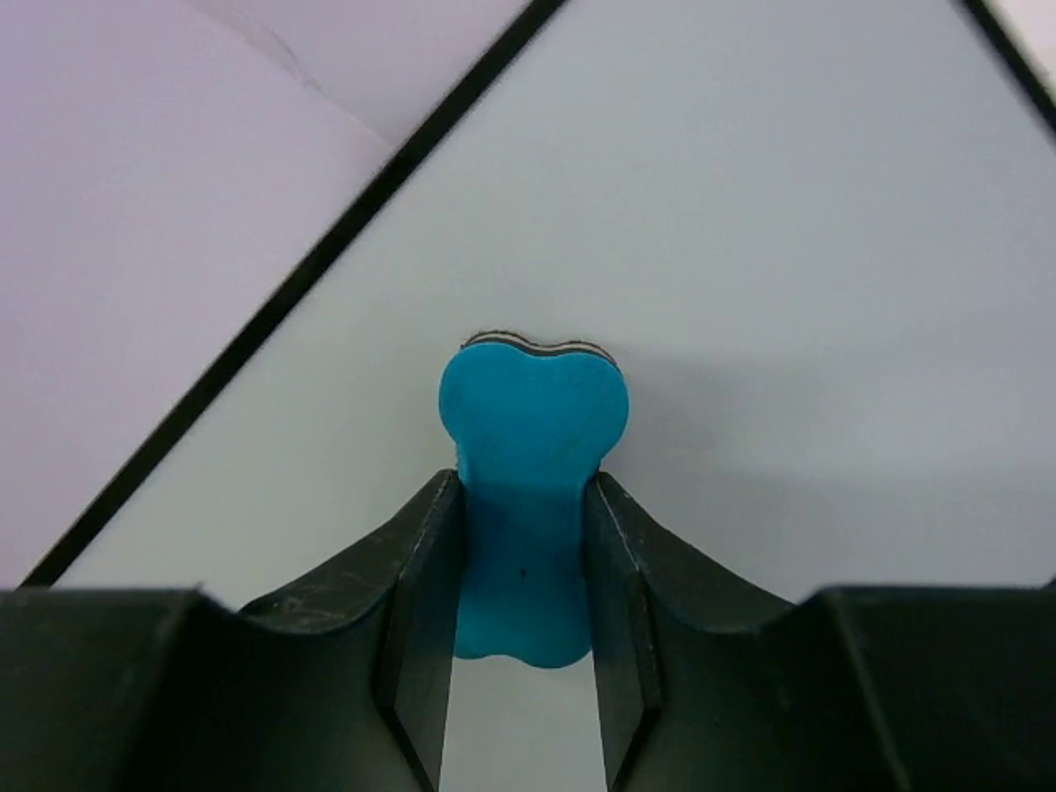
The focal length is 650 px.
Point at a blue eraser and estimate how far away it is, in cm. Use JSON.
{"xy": [533, 413], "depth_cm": 13.5}
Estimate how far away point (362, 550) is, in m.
0.096
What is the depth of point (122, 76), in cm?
60.1
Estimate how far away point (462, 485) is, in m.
0.135
